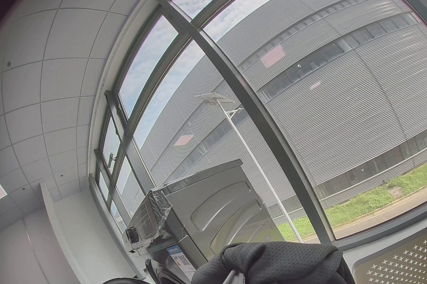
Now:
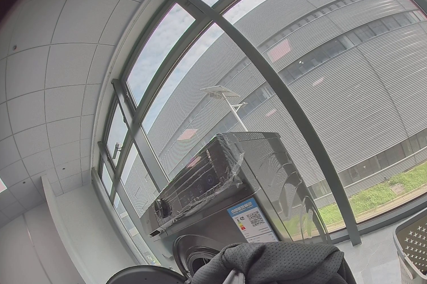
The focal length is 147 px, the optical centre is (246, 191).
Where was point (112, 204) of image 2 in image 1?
[109, 210]
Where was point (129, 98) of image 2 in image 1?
[120, 110]
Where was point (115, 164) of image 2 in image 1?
[111, 172]
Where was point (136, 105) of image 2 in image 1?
[128, 117]
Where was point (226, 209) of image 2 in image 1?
[165, 248]
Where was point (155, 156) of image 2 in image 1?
[147, 168]
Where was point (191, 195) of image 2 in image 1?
[143, 233]
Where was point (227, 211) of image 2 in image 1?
[166, 249]
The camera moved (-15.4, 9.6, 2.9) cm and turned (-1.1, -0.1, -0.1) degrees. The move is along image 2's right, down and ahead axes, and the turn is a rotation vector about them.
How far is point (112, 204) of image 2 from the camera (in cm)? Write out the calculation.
Same point in image 1: (109, 210)
Lens distortion: too large to triangulate
Estimated depth ≈ 279.3 cm
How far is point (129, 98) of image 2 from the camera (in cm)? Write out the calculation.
Same point in image 1: (120, 110)
Lens distortion: too large to triangulate
Estimated depth ≈ 137.5 cm
